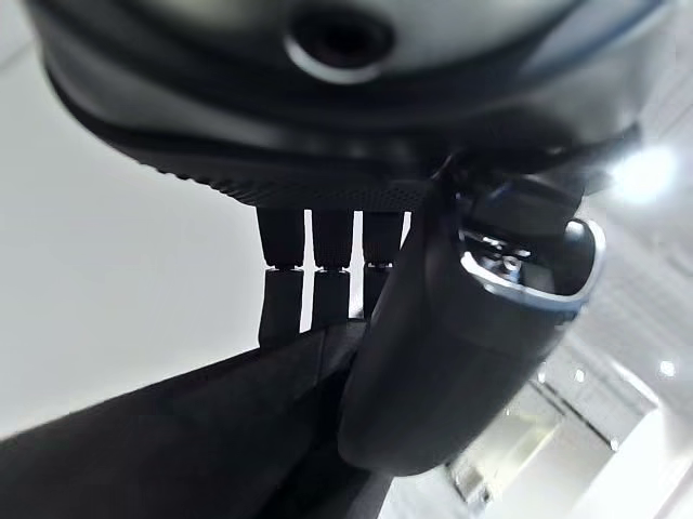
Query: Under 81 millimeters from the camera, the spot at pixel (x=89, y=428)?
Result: Yes
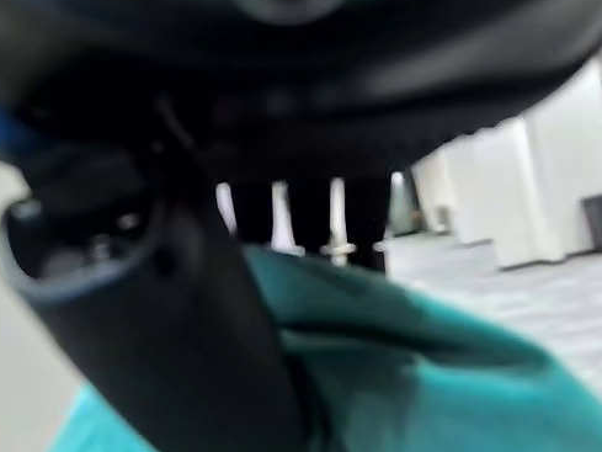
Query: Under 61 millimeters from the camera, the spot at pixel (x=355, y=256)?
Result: No
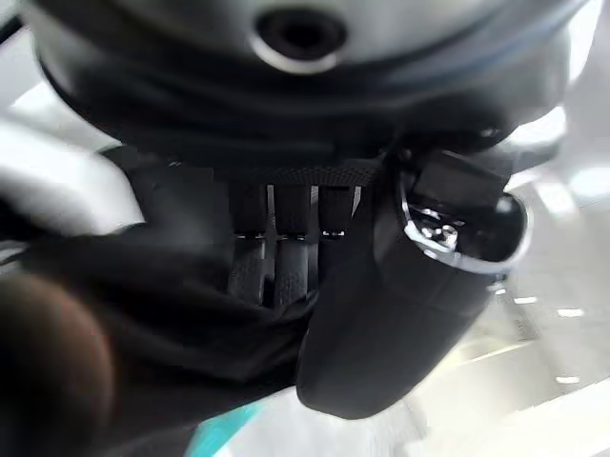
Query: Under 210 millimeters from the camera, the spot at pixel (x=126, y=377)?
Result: Yes
